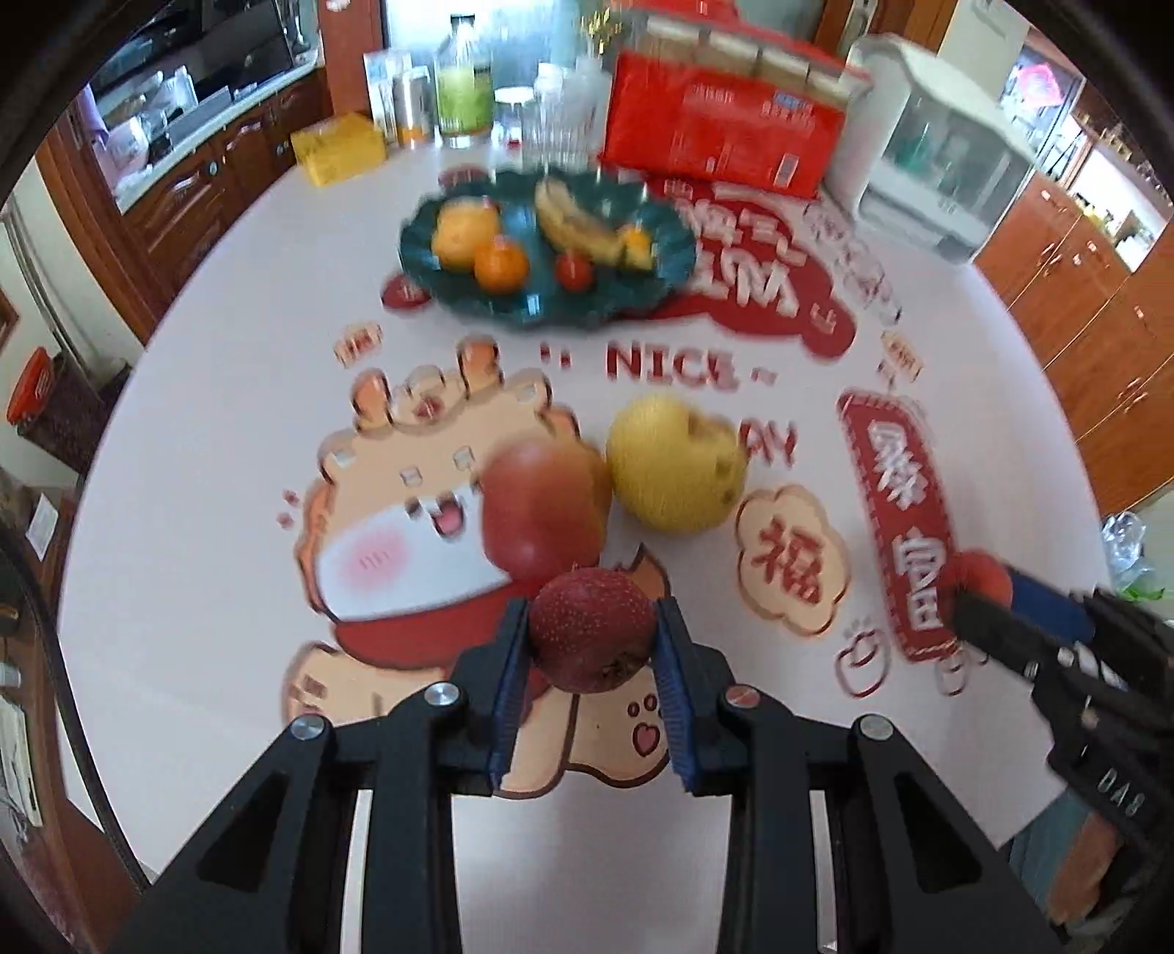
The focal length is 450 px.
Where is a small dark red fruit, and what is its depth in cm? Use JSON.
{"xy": [591, 632], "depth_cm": 10.1}
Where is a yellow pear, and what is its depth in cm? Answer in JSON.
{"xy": [673, 470], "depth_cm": 19.6}
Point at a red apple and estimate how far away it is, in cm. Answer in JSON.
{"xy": [544, 514], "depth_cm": 17.9}
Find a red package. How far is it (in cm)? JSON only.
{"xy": [723, 129], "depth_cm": 35.1}
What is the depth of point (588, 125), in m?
0.365
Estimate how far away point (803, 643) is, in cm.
22.2
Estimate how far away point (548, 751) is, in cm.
19.1
